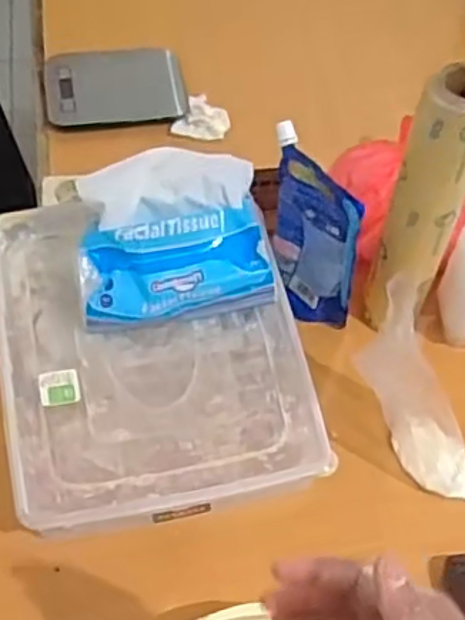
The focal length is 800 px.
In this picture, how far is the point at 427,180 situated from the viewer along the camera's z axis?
70.8cm

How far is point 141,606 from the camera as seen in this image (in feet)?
2.330

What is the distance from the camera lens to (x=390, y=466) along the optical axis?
787 mm

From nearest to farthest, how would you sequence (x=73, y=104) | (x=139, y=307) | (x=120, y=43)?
(x=139, y=307) < (x=73, y=104) < (x=120, y=43)

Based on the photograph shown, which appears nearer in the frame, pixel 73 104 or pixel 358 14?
pixel 73 104

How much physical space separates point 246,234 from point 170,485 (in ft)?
0.797

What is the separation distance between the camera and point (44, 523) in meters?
0.677

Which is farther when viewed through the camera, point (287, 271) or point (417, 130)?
point (287, 271)

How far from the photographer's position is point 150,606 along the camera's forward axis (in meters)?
0.711

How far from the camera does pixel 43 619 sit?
693 mm

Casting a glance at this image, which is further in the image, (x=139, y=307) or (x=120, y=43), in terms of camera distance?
(x=120, y=43)

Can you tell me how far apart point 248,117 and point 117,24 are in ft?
0.834

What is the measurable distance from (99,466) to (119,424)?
0.147 feet

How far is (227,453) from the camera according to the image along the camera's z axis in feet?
2.373

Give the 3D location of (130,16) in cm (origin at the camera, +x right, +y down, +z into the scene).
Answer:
(-14.5, -41.9, 120.5)

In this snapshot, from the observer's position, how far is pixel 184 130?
1.035 metres

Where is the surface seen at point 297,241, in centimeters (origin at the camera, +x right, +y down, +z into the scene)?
(6.9, -7.1, 85.5)

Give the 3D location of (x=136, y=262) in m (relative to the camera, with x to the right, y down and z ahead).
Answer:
(-0.088, -0.042, 0.748)

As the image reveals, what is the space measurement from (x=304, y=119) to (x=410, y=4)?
0.949 feet

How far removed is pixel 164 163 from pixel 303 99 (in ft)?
1.315

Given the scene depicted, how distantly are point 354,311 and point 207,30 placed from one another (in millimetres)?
550

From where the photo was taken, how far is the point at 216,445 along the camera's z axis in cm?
72.6

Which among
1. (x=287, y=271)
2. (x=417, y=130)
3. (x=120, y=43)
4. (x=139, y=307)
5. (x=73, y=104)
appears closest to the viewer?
(x=417, y=130)
